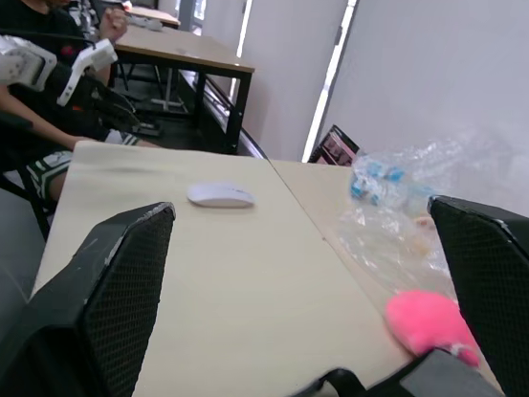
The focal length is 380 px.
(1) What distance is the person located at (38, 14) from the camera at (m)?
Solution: 1.014
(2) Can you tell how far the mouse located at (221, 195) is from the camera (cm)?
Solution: 61.1
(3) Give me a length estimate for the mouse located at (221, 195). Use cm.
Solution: 11.1
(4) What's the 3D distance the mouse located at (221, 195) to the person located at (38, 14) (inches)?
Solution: 32.7
